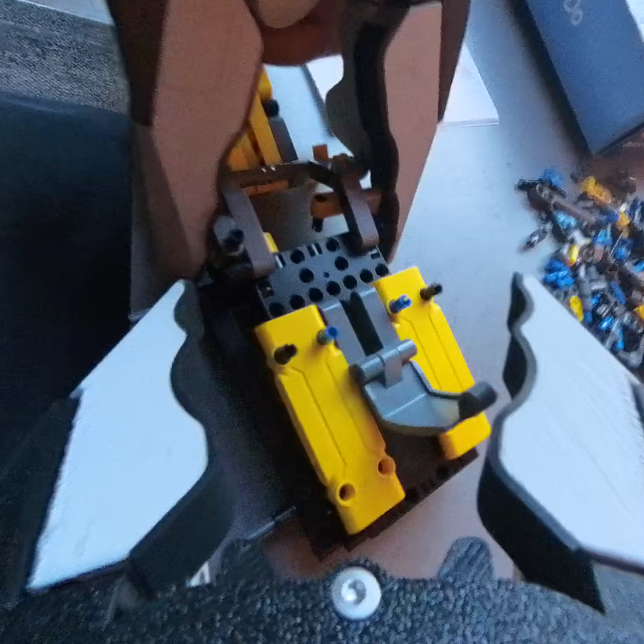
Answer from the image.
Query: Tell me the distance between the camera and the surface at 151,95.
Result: Estimated at 0.113 m.
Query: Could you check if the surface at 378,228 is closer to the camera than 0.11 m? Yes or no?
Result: No
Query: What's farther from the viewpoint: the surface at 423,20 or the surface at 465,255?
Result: The farther one is the surface at 465,255.
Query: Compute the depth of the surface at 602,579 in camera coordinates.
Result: About 0.054 m.
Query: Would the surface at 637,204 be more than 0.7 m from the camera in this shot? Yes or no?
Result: No
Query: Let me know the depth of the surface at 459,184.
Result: The camera is 0.241 m from the surface at 459,184.
